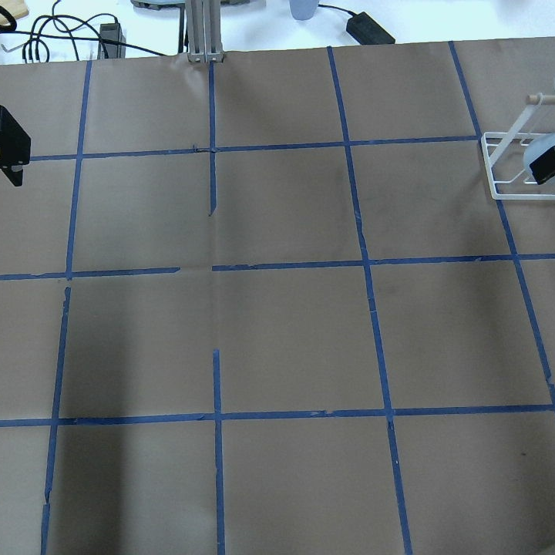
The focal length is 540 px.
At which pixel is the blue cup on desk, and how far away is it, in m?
(303, 10), 1.191 m
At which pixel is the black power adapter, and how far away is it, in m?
(361, 27), 1.166 m
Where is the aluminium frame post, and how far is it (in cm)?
(204, 21), 97.6 cm
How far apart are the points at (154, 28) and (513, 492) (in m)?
1.124
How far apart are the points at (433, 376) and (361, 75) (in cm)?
58.8
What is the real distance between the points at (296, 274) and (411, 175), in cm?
28.2
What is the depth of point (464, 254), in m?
0.866
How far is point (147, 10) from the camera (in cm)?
123.8
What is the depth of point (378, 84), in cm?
102.8
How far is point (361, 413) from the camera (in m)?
0.774
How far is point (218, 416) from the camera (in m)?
0.784
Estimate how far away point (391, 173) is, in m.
0.943
